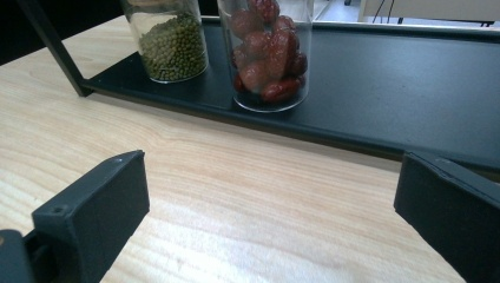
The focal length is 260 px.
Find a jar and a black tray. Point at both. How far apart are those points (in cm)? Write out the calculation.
Jar: pixel (164, 20), depth ≈ 21.1 cm
Black tray: pixel (403, 97), depth ≈ 19.5 cm
Gap in the image plane ≈ 19.9 cm
Depth gap = 21.1 - 19.5 = 1.6 cm
Distance = √(gap in the image plane² + depth gap²) = √(19.9² + 1.6²) = 20.0 cm
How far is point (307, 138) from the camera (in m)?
0.179
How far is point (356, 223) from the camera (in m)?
0.132
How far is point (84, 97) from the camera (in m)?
0.261
